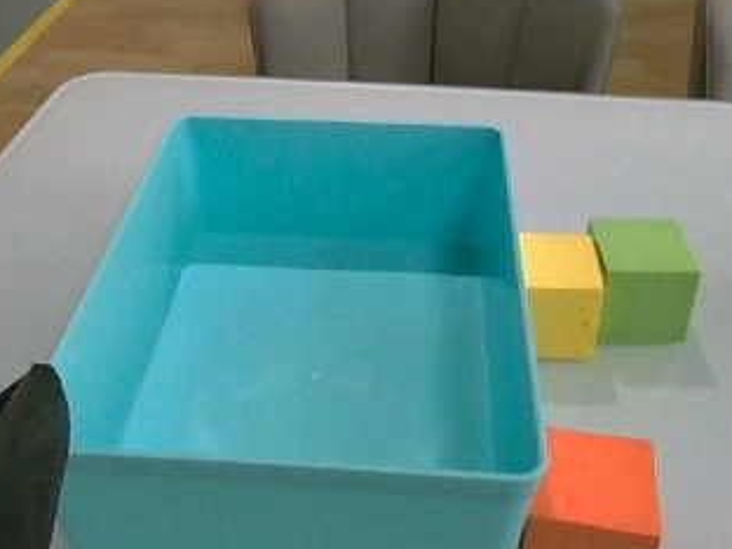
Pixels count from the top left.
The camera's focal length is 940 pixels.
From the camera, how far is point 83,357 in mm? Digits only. 490
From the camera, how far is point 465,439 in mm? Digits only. 556
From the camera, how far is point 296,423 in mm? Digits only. 566
